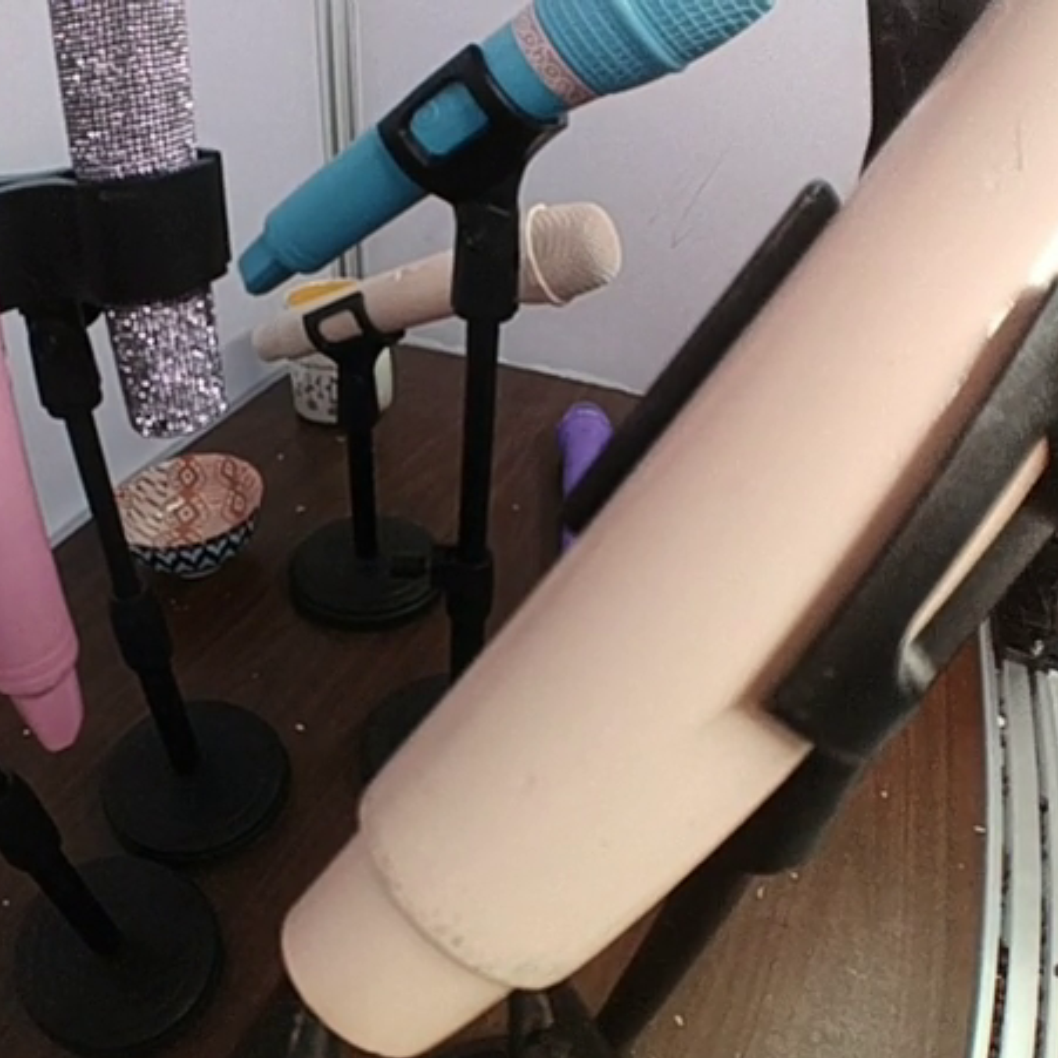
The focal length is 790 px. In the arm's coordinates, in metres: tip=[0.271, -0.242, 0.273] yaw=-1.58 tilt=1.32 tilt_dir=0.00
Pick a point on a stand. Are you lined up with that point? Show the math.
Stand: pixel (120, 944)
Going straight down, the gripper lands at: (423, 996)
Gap right in the picture ≈ -0.155 m
Gap up in the picture ≈ 0.113 m
Picture right, in the arm's axes = (cos(yaw), sin(yaw)) = (cos(-1.58), sin(-1.58)) = (-0.009, -1.000)
Picture up, in the arm's axes = (-sin(yaw), cos(yaw)) = (1.000, -0.009)
Move = gap right × picture right + gap up × picture up = -0.155 × (-0.009, -1.000) + 0.113 × (1.000, -0.009) = (0.114, 0.154) m
New position = tip + move = (0.271, -0.242) + (0.114, 0.154) = (0.385, -0.088) m
Distance to move = √(0.114² + 0.154²) = 0.192 m
Lined up (within 0.02 m)? 0.192 ≥ 0.02, so no
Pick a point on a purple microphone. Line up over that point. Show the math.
Purple microphone: pixel (120, 48)
Going straight down, the gripper lands at: (423, 996)
Gap right in the picture ≈ -0.078 m
Gap up in the picture ≈ 0.188 m
Picture right, in the arm's axes = (cos(yaw), sin(yaw)) = (cos(-1.58), sin(-1.58)) = (-0.009, -1.000)
Picture up, in the arm's axes = (-sin(yaw), cos(yaw)) = (1.000, -0.009)
Move = gap right × picture right + gap up × picture up = -0.078 × (-0.009, -1.000) + 0.188 × (1.000, -0.009) = (0.189, 0.076) m
New position = tip + move = (0.271, -0.242) + (0.189, 0.076) = (0.460, -0.166) m
Distance to move = √(0.189² + 0.076²) = 0.204 m
Lined up before the move (within 0.02 m)? 0.204 ≥ 0.02, so no
